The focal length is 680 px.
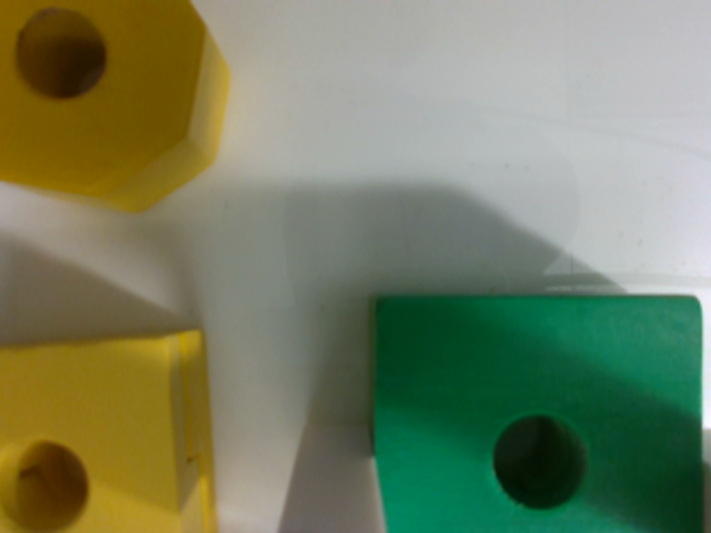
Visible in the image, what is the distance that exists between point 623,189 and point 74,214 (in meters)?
0.124

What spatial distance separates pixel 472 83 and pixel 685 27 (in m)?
0.051

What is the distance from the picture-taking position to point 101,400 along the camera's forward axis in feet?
0.405

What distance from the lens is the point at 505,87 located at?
0.156 m

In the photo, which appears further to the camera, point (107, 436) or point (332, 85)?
point (332, 85)

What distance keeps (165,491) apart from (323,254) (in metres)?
0.060

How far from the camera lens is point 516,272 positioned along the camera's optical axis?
15.5 cm

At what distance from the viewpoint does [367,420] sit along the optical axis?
154 millimetres

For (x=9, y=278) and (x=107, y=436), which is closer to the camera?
(x=107, y=436)

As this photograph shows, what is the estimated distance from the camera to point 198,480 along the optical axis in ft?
0.455

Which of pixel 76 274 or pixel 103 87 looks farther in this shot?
pixel 76 274

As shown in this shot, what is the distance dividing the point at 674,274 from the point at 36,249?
144mm

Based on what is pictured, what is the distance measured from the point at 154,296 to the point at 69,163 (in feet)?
0.130

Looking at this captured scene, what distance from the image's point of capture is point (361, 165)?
0.155m

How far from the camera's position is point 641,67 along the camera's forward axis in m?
0.157

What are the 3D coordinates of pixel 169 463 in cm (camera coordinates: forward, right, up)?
(12.4, -3.4, -3.6)

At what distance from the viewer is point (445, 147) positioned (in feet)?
0.511

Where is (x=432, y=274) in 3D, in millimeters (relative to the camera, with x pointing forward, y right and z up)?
(155, 17, -2)

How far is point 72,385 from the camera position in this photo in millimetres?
123

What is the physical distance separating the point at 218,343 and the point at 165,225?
0.029m

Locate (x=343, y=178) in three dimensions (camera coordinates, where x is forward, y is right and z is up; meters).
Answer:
(0.155, -0.003, 0.020)
